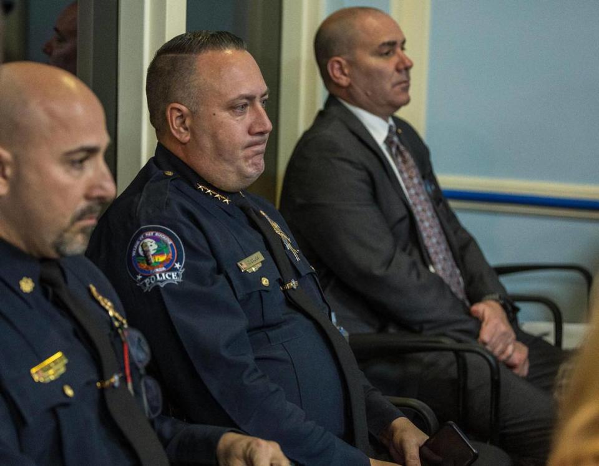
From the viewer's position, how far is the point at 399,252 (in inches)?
105

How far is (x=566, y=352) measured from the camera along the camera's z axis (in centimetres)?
304

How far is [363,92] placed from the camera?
298cm

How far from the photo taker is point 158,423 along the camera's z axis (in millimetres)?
1644

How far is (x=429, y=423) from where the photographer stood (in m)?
2.12

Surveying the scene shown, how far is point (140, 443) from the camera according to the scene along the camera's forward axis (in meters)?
1.38

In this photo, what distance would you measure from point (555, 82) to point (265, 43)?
1.22 meters

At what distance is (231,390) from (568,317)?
7.55 ft

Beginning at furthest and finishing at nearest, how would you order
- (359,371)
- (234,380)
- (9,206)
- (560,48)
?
(560,48) → (359,371) → (234,380) → (9,206)

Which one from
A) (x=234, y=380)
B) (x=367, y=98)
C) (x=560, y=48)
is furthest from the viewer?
(x=560, y=48)

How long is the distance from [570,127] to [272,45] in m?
1.26

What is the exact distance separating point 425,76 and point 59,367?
268cm

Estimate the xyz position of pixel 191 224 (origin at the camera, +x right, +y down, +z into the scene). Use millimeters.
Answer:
(-215, -16, 1818)

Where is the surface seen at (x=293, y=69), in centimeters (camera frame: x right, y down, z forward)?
(-2, -59, 331)

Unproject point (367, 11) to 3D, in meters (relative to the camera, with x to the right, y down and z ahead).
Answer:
(0.23, -0.75, 3.07)

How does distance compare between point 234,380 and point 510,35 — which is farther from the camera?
point 510,35

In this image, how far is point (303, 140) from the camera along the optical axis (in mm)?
2781

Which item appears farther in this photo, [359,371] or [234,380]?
[359,371]

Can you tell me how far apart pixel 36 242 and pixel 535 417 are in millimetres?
1615

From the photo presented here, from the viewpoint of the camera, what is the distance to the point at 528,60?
3.63 meters

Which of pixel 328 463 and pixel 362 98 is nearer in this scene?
pixel 328 463

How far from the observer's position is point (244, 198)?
2.06m

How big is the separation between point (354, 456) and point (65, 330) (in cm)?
71
